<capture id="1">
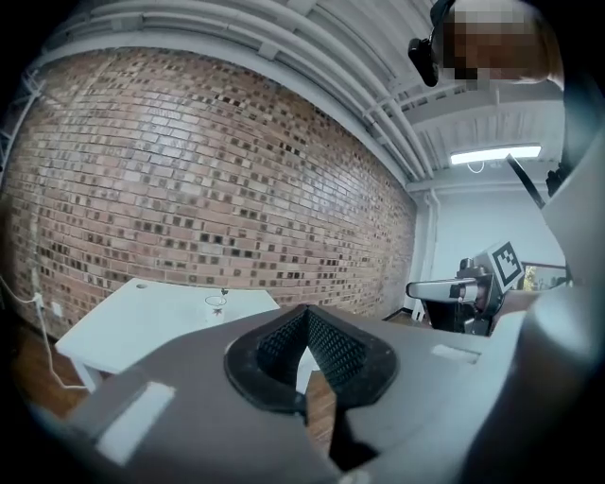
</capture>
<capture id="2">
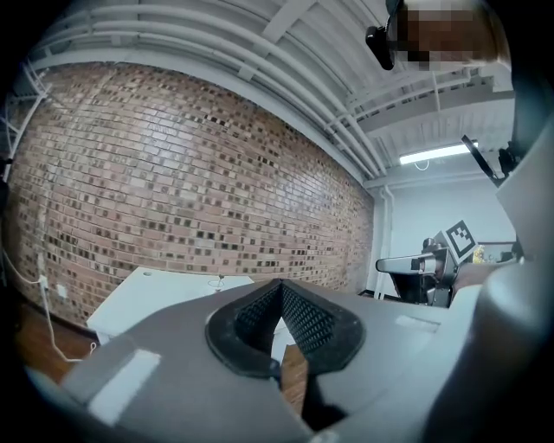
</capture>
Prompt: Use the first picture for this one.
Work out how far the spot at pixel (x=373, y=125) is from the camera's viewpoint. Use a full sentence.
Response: In camera coordinates, the spot at pixel (x=373, y=125) has a depth of 1227 mm.

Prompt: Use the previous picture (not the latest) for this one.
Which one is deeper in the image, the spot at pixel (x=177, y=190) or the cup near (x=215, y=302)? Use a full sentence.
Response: When the cup near (x=215, y=302) and the spot at pixel (x=177, y=190) are compared by camera distance, the farther is the spot at pixel (x=177, y=190).

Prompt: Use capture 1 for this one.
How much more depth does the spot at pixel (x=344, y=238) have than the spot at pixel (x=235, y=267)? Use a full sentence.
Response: Behind the spot at pixel (x=235, y=267), at a greater camera distance, sits the spot at pixel (x=344, y=238), by 503 mm.

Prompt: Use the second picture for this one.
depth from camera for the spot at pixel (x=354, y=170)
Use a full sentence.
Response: The distance from the camera to the spot at pixel (x=354, y=170) is 2233 mm.

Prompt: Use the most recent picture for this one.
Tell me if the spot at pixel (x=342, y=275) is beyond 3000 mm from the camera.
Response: No.

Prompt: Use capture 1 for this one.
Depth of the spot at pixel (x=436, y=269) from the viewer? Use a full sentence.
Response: The photo places the spot at pixel (x=436, y=269) at a depth of 2072 mm.

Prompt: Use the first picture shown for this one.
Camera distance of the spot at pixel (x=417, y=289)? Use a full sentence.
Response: The camera is separated from the spot at pixel (x=417, y=289) by 173 mm.

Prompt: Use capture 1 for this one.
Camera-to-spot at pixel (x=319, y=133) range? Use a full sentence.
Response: The photo places the spot at pixel (x=319, y=133) at a depth of 1078 mm.

